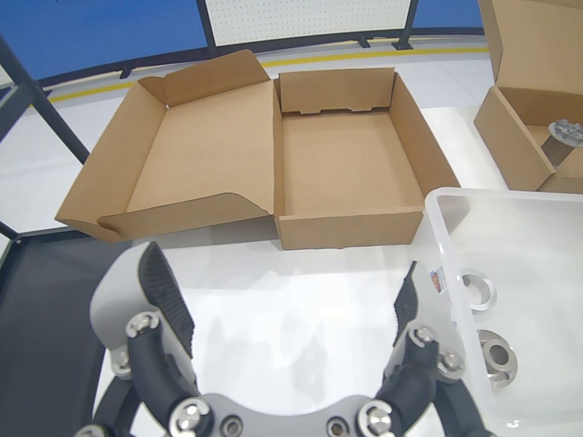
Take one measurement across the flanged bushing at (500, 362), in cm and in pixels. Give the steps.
True size ≈ 5.1 cm
Edge pixels: (493, 332), (506, 385)
Apparent size = √((506 − 493)² + (385 − 332)²) = 55 px
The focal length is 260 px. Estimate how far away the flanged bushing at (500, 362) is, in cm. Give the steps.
Distance = focal length × true size / apparent size = 260 × 5.1 / 55 = 24.1 cm
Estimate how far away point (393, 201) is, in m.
0.357
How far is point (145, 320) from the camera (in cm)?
8.4
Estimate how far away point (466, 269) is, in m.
0.295
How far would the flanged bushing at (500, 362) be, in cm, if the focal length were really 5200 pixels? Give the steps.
Distance = focal length × true size / apparent size = 5200 × 5.1 / 55 = 482.2 cm
